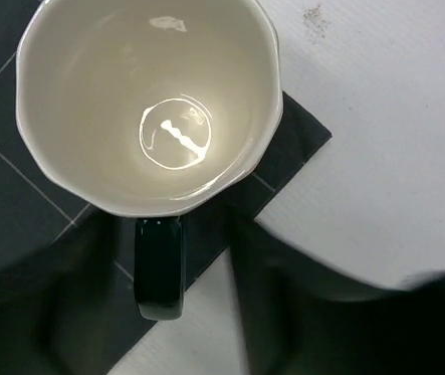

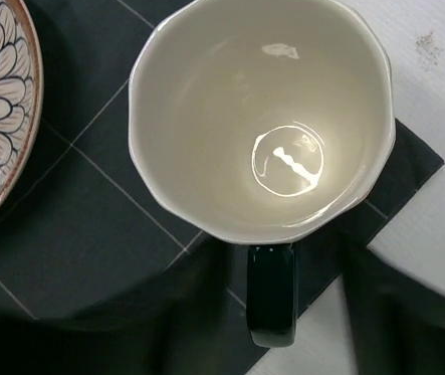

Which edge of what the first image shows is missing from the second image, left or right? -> Right.
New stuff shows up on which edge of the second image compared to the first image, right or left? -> Left.
